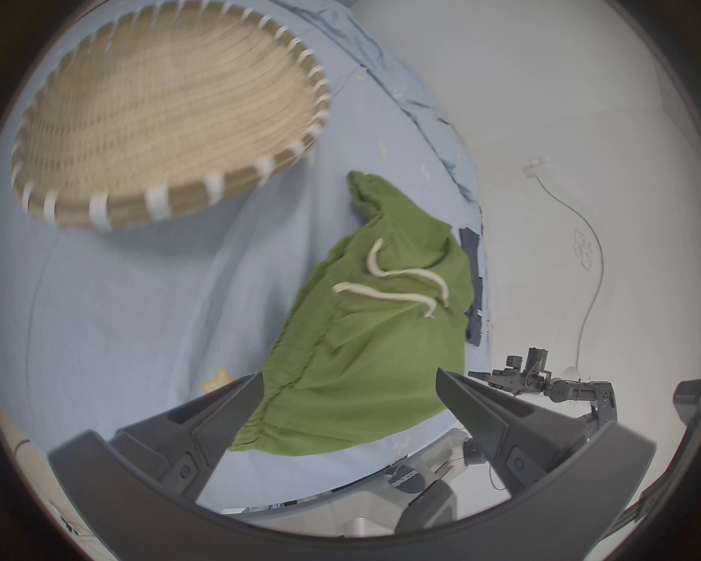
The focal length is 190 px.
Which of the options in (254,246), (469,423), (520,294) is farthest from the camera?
(520,294)

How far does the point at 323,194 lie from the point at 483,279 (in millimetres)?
930

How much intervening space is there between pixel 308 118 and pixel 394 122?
0.40 metres

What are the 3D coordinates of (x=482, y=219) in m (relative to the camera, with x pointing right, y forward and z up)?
(0.854, 1.043, 0.399)

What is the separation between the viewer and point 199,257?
12.4 centimetres

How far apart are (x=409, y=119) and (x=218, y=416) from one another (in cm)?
74.7

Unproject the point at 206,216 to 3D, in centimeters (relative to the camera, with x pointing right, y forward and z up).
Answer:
(-11.7, 12.8, 5.3)

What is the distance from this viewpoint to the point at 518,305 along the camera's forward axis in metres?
0.74

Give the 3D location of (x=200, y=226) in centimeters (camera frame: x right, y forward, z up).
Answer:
(-12.0, 12.5, 4.4)

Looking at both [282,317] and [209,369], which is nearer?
[209,369]

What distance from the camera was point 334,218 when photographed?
22.3cm

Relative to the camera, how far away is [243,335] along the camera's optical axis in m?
0.14

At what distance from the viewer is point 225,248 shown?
0.454 feet

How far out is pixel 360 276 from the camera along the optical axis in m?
0.20

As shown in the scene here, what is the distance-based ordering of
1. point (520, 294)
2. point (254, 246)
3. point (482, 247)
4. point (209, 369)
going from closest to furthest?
point (209, 369)
point (254, 246)
point (520, 294)
point (482, 247)

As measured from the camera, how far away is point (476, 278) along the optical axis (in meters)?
0.64

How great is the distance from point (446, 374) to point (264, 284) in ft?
0.50

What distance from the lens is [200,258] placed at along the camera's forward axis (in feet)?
0.41

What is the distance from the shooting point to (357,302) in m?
0.19

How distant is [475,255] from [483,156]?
1.26m

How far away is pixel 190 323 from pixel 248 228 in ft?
0.30

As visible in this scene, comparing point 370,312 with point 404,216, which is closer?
point 370,312

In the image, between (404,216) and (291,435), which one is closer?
(291,435)
